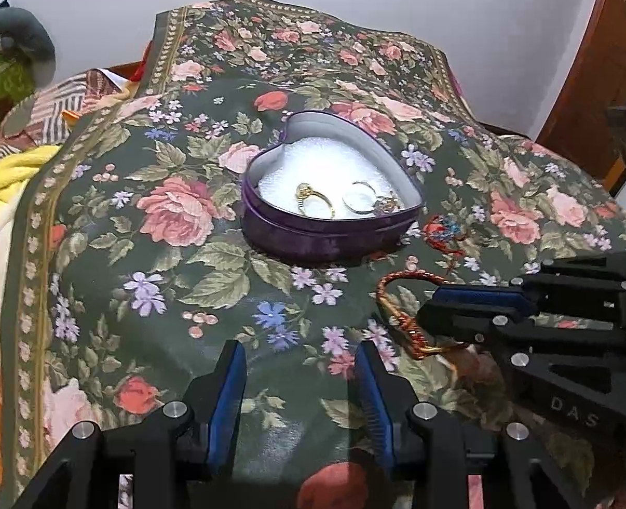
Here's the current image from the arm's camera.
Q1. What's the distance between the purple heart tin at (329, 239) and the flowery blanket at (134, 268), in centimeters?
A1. roughly 10.1 centimeters

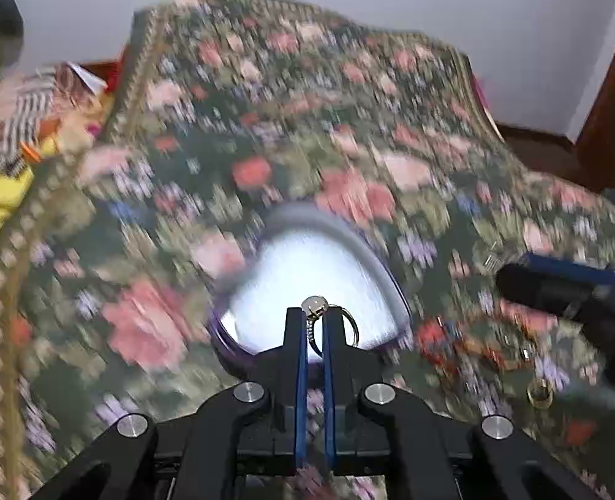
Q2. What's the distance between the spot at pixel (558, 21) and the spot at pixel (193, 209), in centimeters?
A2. roughly 208.9 centimeters

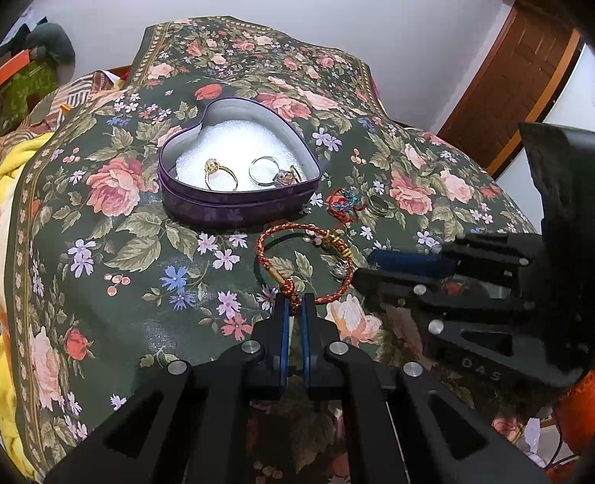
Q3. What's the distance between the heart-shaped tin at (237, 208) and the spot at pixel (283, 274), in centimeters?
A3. roughly 4.5 centimeters

